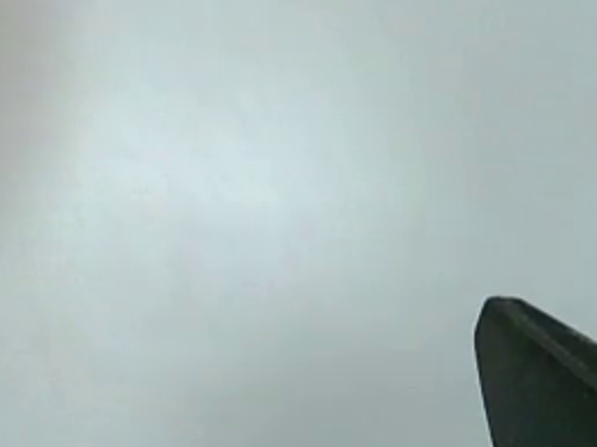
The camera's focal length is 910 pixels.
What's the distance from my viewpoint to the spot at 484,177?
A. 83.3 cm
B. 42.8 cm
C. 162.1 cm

B

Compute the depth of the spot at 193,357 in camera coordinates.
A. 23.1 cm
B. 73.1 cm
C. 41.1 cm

C

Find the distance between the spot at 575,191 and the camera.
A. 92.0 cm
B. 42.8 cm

B

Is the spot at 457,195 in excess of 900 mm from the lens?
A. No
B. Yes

A

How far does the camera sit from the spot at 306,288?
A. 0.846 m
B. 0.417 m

B

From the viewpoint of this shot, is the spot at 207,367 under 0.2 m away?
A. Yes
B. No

B

